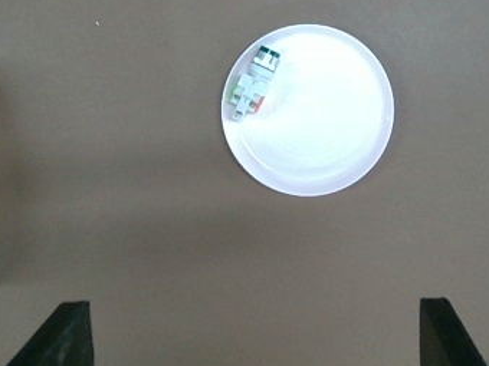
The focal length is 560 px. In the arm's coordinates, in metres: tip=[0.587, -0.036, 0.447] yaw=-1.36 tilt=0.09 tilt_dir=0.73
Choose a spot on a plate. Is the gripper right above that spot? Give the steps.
Plate: pixel (320, 134)
Going straight down, the gripper lands at: (297, 147)
Error right in the picture ≈ 0.025 m
Error up in the picture ≈ 0.015 m
Picture right, in the arm's axes = (cos(yaw), sin(yaw)) = (cos(-1.36), sin(-1.36)) = (0.209, -0.978)
Picture up, in the arm's axes = (-sin(yaw), cos(yaw)) = (0.978, 0.209)
Move = error right · picture right + error up · picture up = 0.025 · (0.209, -0.978) + 0.015 · (0.978, 0.209) = (0.020, -0.021) m
New position = tip + move = (0.587, -0.036) + (0.020, -0.021) = (0.607, -0.057) m
Length of the move = √(0.020² + (-0.021)²) = 0.029 m
Lined up (within 0.02 m)? 0.029 ≥ 0.02, so no
